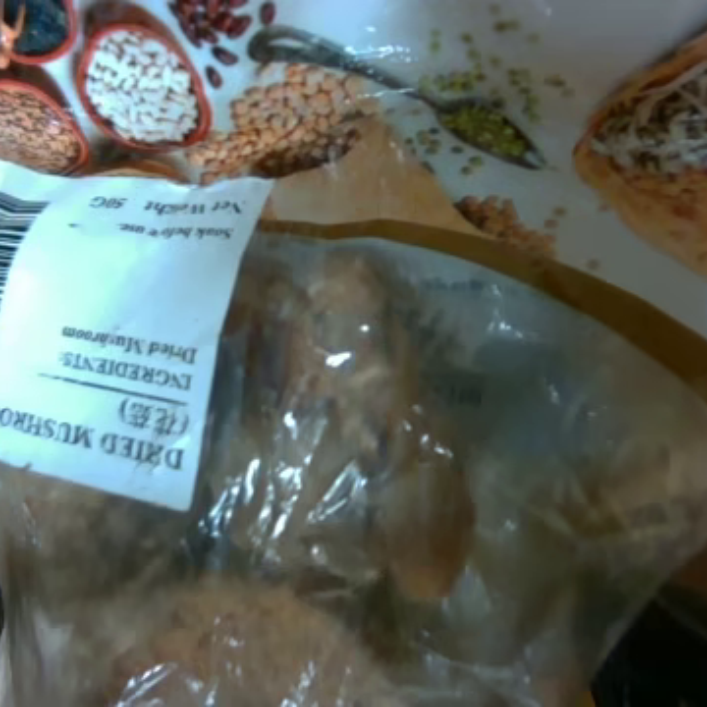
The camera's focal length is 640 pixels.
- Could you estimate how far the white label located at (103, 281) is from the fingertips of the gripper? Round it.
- Around 0.05 m, I'd say.
